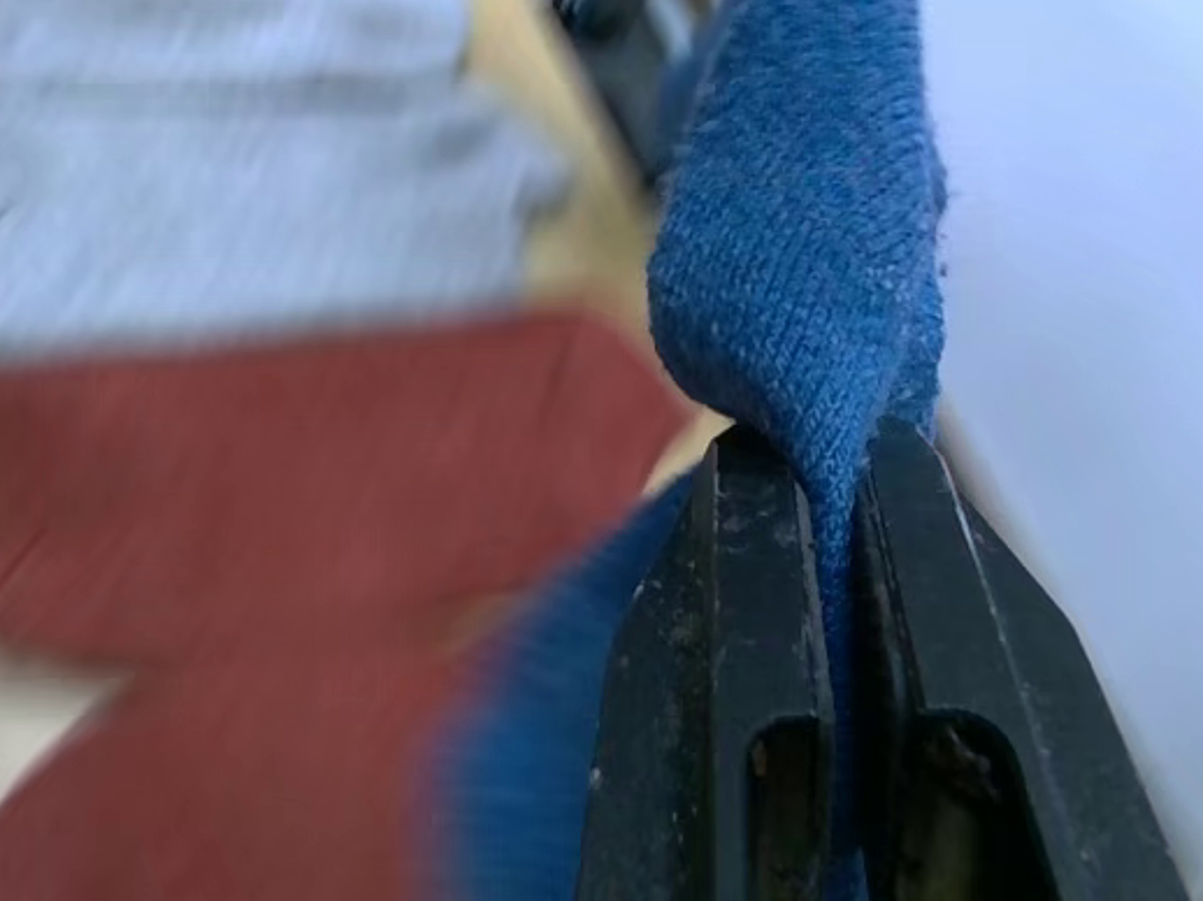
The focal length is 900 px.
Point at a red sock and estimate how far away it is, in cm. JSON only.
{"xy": [200, 505], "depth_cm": 19.9}
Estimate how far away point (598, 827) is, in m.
0.06
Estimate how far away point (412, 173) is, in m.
0.27
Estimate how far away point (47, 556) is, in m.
0.18
